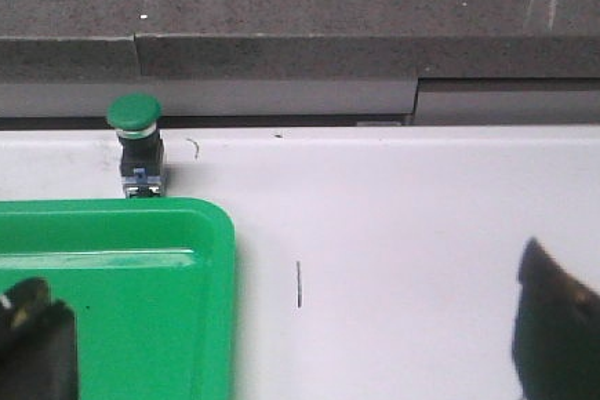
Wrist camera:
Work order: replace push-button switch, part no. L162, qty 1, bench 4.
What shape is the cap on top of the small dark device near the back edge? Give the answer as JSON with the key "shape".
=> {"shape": "round"}
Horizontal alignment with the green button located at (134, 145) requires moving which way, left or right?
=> Left
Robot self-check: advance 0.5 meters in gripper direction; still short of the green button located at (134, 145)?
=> No
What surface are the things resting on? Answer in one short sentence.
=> They are on a plain white surface.
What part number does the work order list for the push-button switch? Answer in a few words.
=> Part no. L162
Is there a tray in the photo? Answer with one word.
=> Yes
